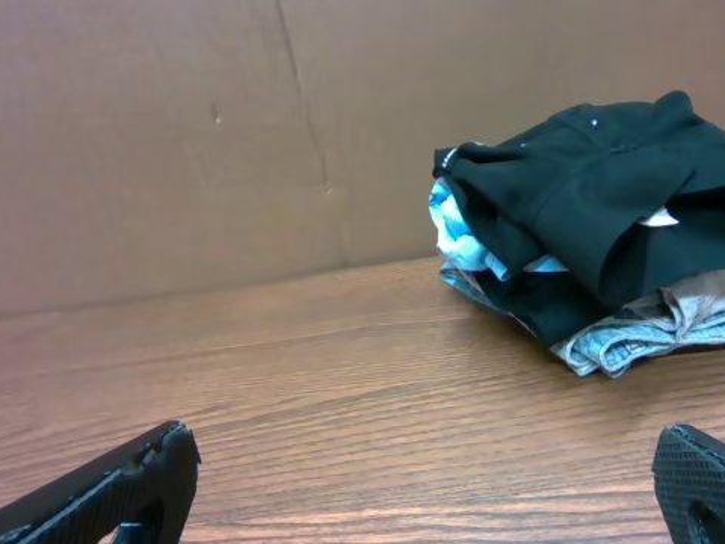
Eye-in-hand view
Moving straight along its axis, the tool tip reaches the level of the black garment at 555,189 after 25 cm.
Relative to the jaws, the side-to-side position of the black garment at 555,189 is 9 cm right.
